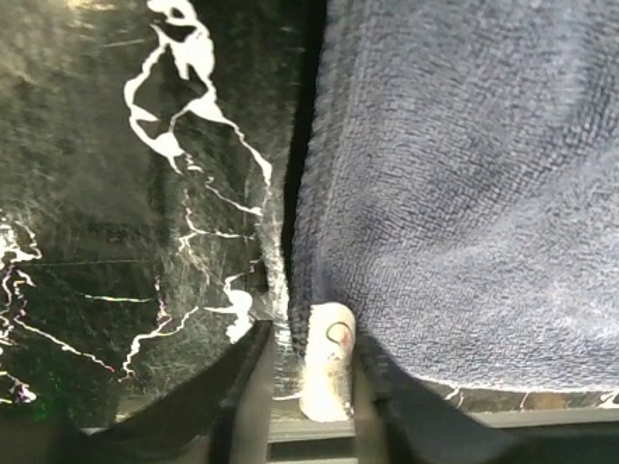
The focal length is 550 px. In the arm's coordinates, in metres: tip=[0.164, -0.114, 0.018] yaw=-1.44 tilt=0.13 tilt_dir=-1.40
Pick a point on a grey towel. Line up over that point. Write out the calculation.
Grey towel: at (531, 193)
Where the gripper would land: (310, 335)
Error right in the picture ≈ 0.046 m
Error up in the picture ≈ 0.049 m
Picture right, in the arm's axes = (cos(yaw), sin(yaw)) = (cos(-1.44), sin(-1.44)) = (0.130, -0.991)
Picture up, in the arm's axes = (-sin(yaw), cos(yaw)) = (0.991, 0.130)
Move = error right × picture right + error up × picture up = 0.046 × (0.130, -0.991) + 0.049 × (0.991, 0.130) = (0.055, -0.039) m
Goal = tip + move = (0.164, -0.114) + (0.055, -0.039) = (0.219, -0.153) m
Distance to move = √(0.055² + (-0.039)²) = 0.067 m
Lined up to begin with (within 0.02 m)? 0.067 ≥ 0.02, so no
